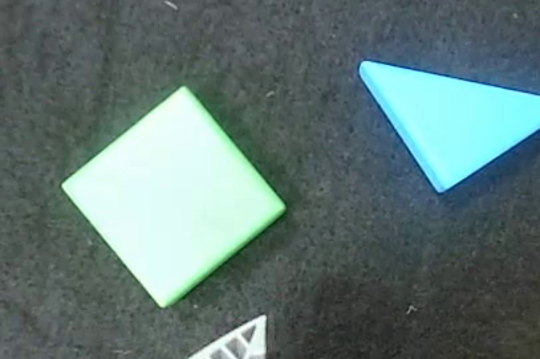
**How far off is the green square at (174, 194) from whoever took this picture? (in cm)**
13.1

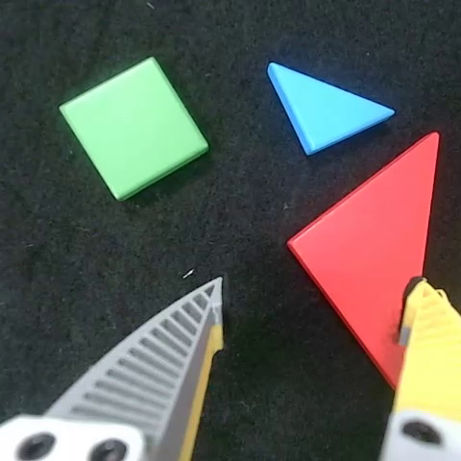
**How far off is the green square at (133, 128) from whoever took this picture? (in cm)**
14.3

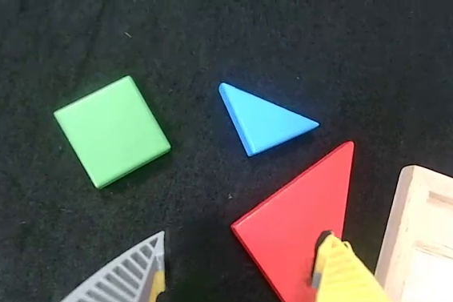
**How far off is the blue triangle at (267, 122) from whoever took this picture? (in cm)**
15.9

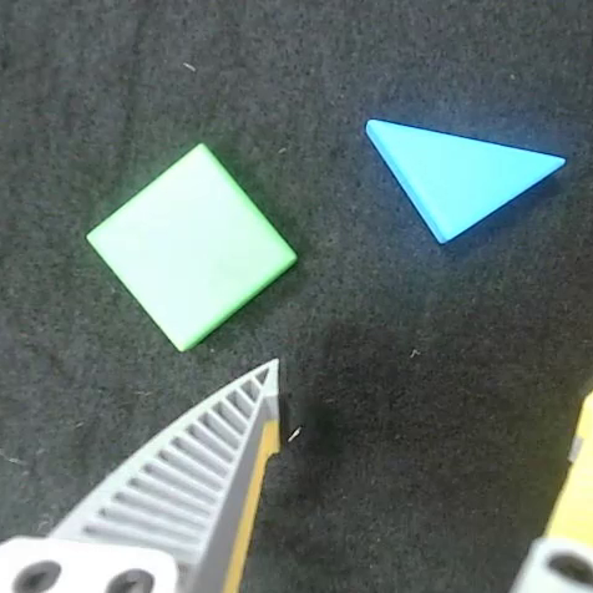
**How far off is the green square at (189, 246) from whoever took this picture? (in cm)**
13.1

